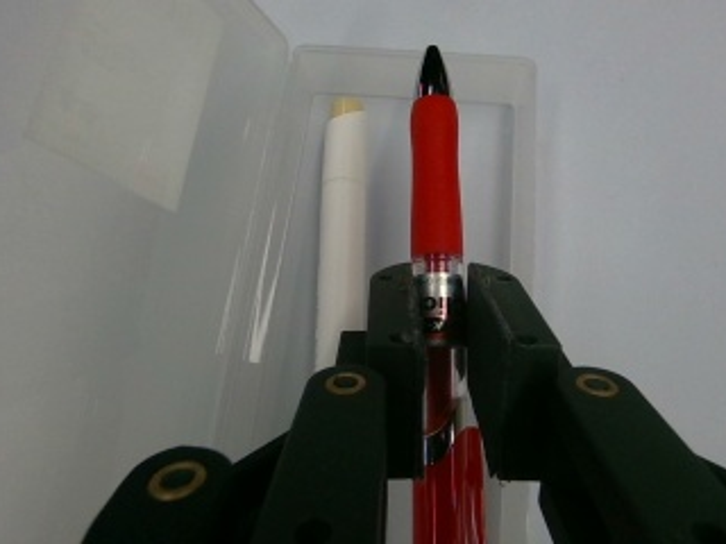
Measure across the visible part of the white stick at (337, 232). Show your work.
Actual size ≈ 1.3 cm
Endpoints: (321, 232), (366, 234)
Size in the image = √((366 - 321)² + (234 - 232)²) = 45 px
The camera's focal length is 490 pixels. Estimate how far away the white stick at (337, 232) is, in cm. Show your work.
Depth = focal length × actual size / size in the image = 490 × 1.3 / 45 = 14.2 cm
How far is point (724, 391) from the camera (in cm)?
13.2
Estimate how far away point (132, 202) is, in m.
0.111
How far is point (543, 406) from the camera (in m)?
0.073
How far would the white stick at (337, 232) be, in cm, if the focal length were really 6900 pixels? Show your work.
Depth = focal length × actual size / size in the image = 6900 × 1.3 / 45 = 199.3 cm
